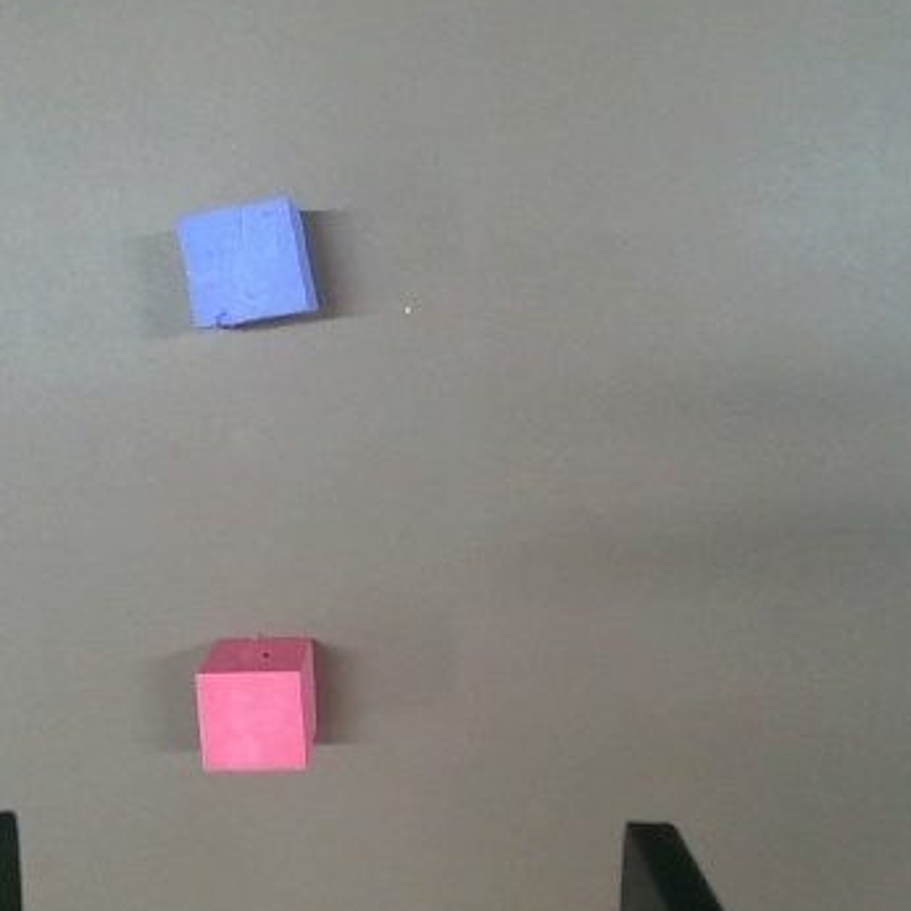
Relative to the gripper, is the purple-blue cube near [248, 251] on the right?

nope

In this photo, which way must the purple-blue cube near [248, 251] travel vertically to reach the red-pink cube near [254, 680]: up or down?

down

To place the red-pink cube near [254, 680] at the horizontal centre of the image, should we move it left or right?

right

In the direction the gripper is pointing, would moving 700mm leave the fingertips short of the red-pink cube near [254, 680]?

nope

